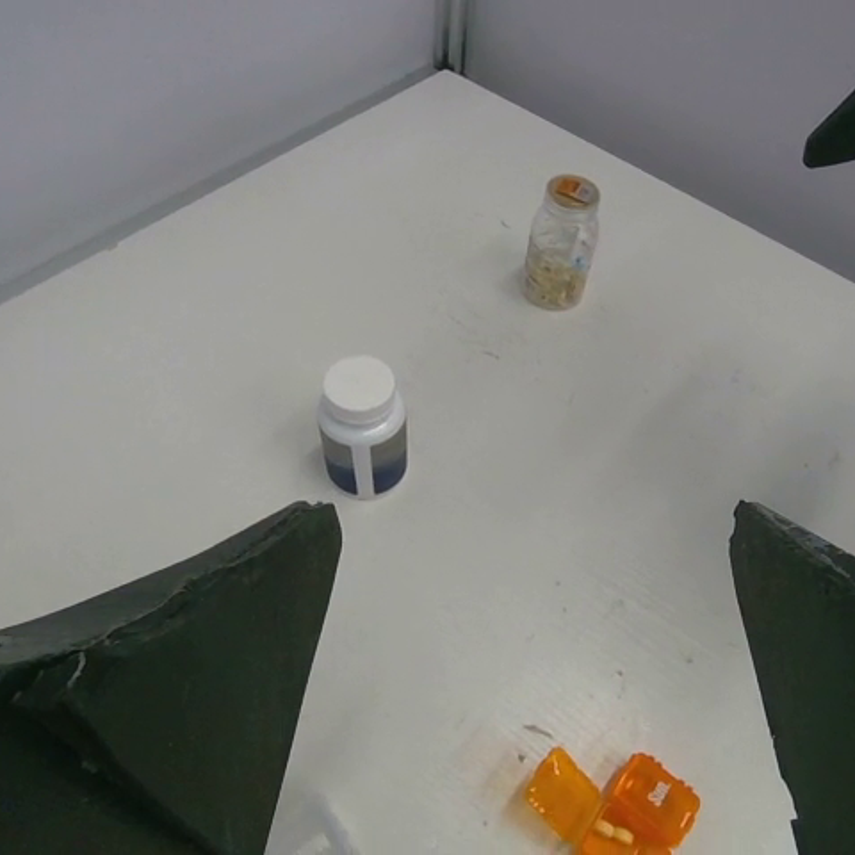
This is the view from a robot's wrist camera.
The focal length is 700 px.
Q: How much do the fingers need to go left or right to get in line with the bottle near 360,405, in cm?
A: left: 9.3 centimetres
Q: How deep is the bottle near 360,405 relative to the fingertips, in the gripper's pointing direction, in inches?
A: 6.6 inches
